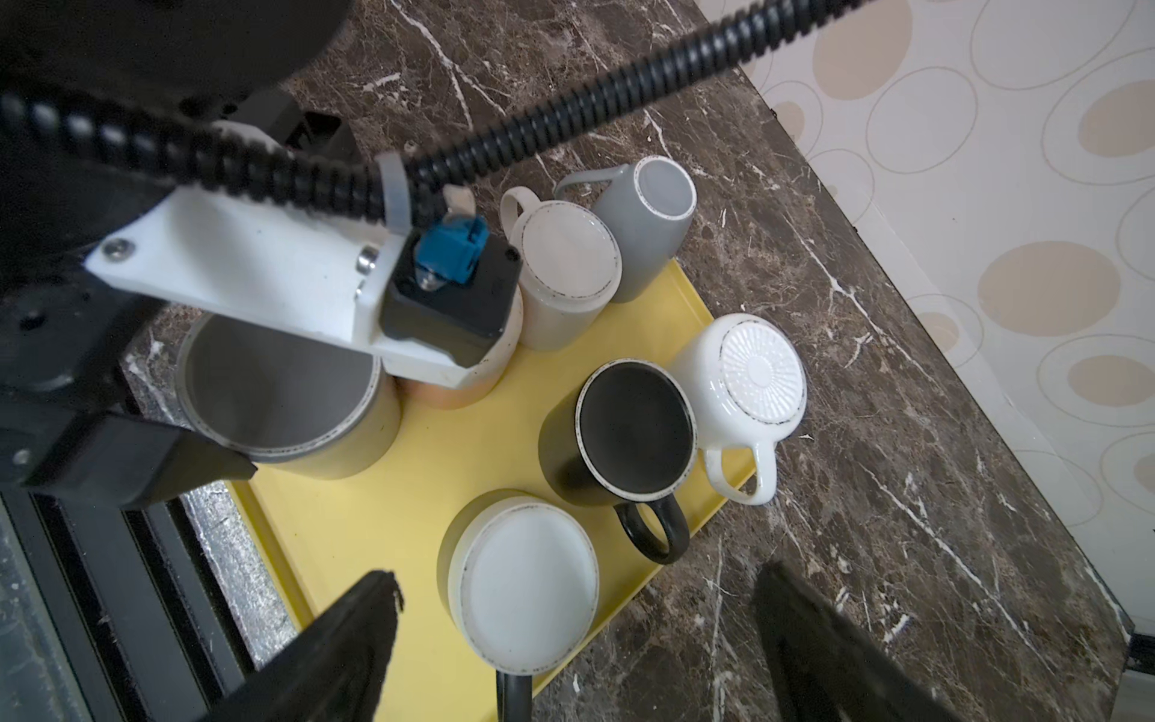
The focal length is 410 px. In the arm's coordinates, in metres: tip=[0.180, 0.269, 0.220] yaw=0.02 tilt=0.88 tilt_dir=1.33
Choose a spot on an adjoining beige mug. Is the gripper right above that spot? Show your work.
Adjoining beige mug: pixel (294, 399)
Spot straight below the gripper: (503, 554)
Offset right in the picture ≈ -0.094 m
Offset up in the picture ≈ 0.059 m
Picture right, in the arm's axes = (cos(yaw), sin(yaw)) = (cos(0.02), sin(0.02)) = (1.000, 0.020)
Picture up, in the arm's axes = (-sin(yaw), cos(yaw)) = (-0.020, 1.000)
Move = offset right · picture right + offset up · picture up = -0.094 · (1.000, 0.020) + 0.059 · (-0.020, 1.000) = (-0.095, 0.057) m
New position = tip + move = (0.180, 0.269) + (-0.095, 0.057) = (0.085, 0.326) m
Length of the move = √((-0.095)² + 0.057²) = 0.111 m
Lined up (within 0.02 m)? 0.111 ≥ 0.02, so no
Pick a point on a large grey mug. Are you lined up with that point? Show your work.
Large grey mug: pixel (647, 204)
Spot straight below the gripper: (503, 554)
Offset right in the picture ≈ 0.087 m
Offset up in the picture ≈ 0.208 m
Picture right, in the arm's axes = (cos(yaw), sin(yaw)) = (cos(0.02), sin(0.02)) = (1.000, 0.020)
Picture up, in the arm's axes = (-sin(yaw), cos(yaw)) = (-0.020, 1.000)
Move = offset right · picture right + offset up · picture up = 0.087 · (1.000, 0.020) + 0.208 · (-0.020, 1.000) = (0.083, 0.210) m
New position = tip + move = (0.180, 0.269) + (0.083, 0.210) = (0.263, 0.479) m
Length of the move = √(0.083² + 0.210²) = 0.226 m
Lined up (within 0.02 m)? 0.226 ≥ 0.02, so no
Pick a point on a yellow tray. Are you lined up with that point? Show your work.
Yellow tray: pixel (331, 530)
Spot straight below the gripper: (503, 554)
Offset right in the picture ≈ -0.094 m
Offset up in the picture ≈ 0.009 m
Picture right, in the arm's axes = (cos(yaw), sin(yaw)) = (cos(0.02), sin(0.02)) = (1.000, 0.020)
Picture up, in the arm's axes = (-sin(yaw), cos(yaw)) = (-0.020, 1.000)
Move = offset right · picture right + offset up · picture up = -0.094 · (1.000, 0.020) + 0.009 · (-0.020, 1.000) = (-0.094, 0.007) m
New position = tip + move = (0.180, 0.269) + (-0.094, 0.007) = (0.086, 0.276) m
Length of the move = √((-0.094)² + 0.007²) = 0.094 m
Lined up (within 0.02 m)? 0.094 ≥ 0.02, so no
